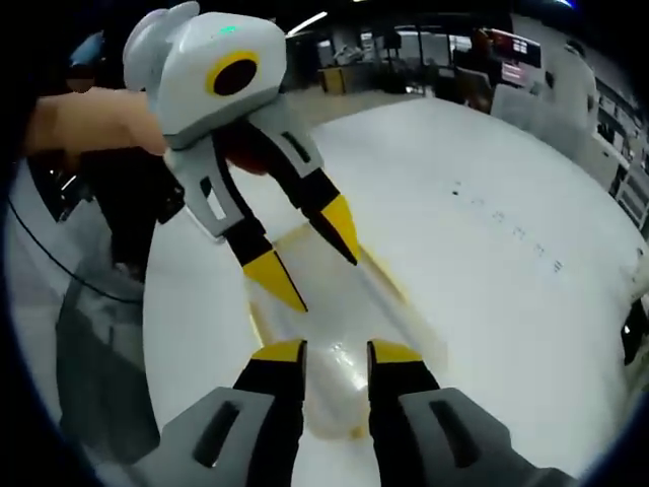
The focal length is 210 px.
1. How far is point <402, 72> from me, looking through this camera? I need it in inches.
It's 127.9 in away.
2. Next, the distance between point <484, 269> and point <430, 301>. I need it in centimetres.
8.4 cm
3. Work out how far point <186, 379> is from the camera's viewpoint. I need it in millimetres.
That's 186 mm.
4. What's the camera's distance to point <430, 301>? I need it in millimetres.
Its depth is about 203 mm.
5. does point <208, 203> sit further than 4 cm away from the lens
yes
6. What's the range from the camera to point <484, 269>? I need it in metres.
I'd estimate 0.209 m.
